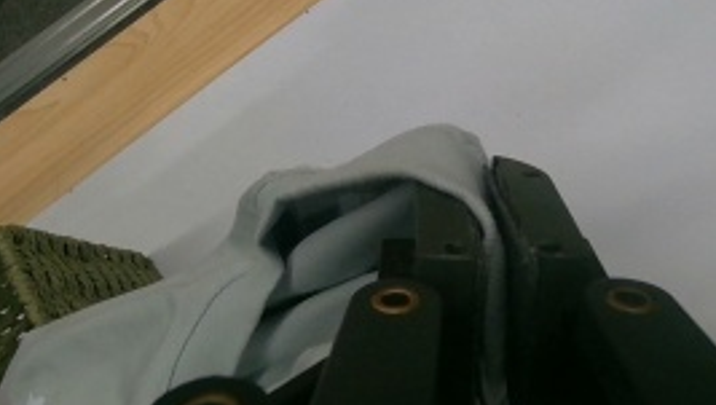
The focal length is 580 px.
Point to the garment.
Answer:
[307, 256]

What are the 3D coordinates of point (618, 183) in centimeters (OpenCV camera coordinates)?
(15.1, -1.1, 32.4)

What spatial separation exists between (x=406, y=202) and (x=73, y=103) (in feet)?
1.31

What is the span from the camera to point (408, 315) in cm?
7.1

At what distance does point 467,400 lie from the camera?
0.08 m

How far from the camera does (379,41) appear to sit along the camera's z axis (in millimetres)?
376

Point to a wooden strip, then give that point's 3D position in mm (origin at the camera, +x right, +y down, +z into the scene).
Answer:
(154,79), at (-147, -90, 436)

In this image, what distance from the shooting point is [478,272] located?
0.265 ft

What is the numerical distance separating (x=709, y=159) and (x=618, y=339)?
12.08 inches

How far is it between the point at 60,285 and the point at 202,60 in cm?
20.0

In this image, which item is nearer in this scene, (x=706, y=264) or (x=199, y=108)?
(x=706, y=264)

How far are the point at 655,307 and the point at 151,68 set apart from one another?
429mm

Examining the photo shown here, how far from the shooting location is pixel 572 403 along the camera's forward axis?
79 millimetres

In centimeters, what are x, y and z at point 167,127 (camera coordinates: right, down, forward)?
(-12.6, -5.1, 40.2)

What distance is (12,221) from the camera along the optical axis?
0.44m

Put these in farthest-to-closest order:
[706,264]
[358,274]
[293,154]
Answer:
1. [293,154]
2. [706,264]
3. [358,274]

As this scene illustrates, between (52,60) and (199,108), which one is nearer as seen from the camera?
(199,108)

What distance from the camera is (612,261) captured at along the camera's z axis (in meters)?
0.32

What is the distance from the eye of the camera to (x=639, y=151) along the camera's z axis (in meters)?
0.32
